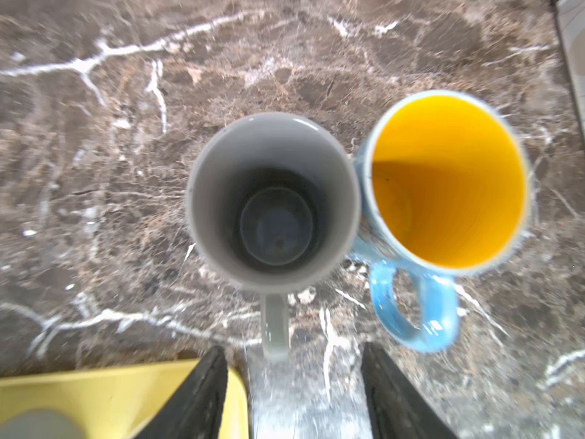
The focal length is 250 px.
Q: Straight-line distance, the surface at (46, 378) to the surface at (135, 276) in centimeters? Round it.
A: 9cm
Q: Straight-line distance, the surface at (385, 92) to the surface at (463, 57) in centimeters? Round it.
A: 10cm
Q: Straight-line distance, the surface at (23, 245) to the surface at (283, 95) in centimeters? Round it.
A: 26cm
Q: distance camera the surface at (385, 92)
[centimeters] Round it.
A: 25cm
